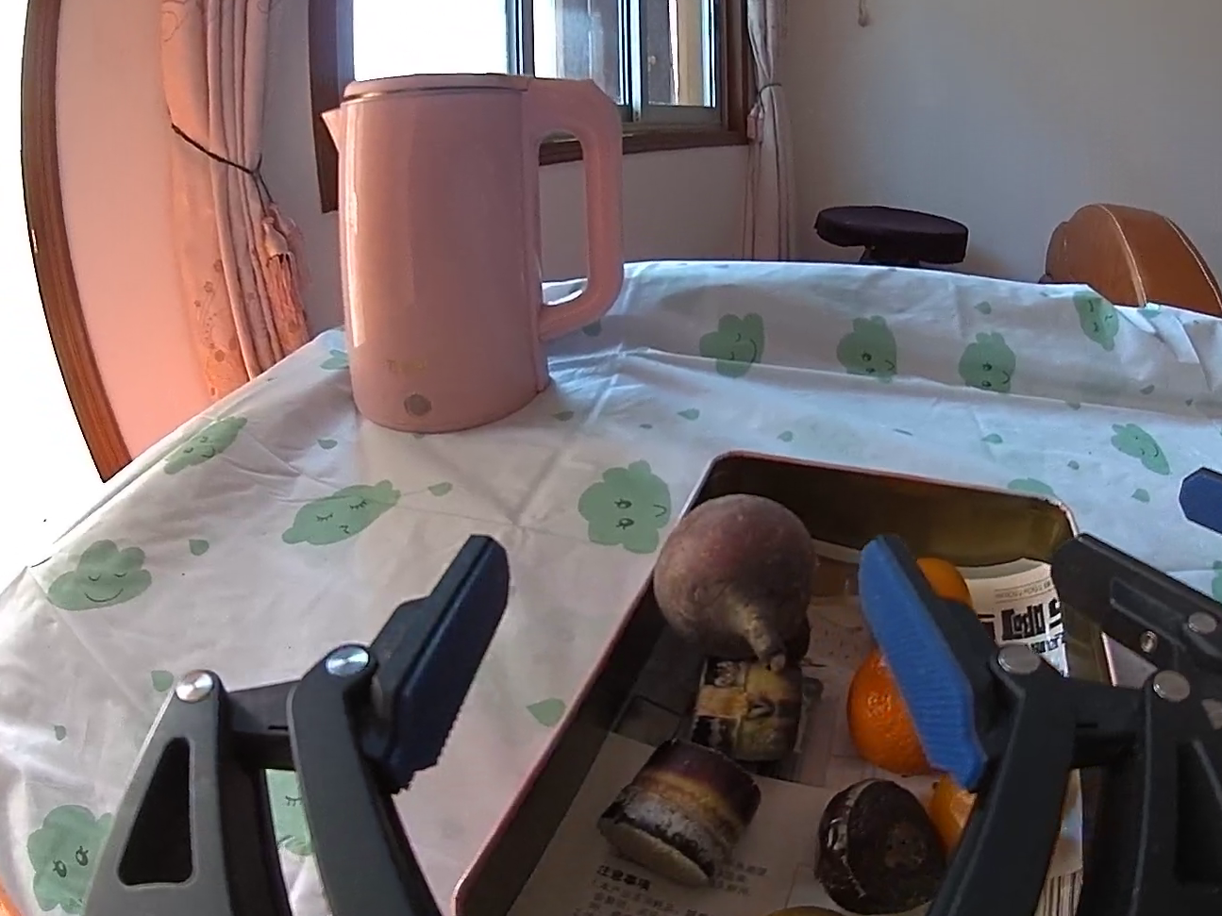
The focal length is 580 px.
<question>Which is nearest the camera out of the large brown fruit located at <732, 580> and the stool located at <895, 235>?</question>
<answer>large brown fruit</answer>
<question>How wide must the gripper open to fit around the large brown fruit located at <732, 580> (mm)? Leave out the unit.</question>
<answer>44</answer>
